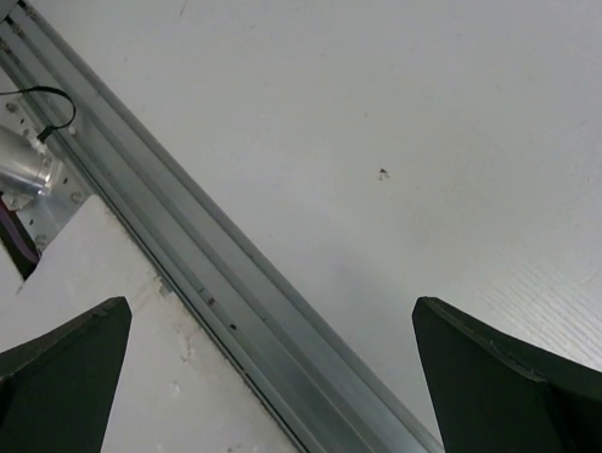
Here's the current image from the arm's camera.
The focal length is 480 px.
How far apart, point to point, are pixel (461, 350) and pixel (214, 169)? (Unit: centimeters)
36.1 cm.
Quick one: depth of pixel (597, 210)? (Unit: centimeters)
32.5 cm.
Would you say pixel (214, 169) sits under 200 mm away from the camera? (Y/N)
N.
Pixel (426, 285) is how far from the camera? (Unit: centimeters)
35.2 cm.
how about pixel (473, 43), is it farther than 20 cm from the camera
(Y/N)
Y.
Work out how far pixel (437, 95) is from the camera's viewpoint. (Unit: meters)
0.384 m.
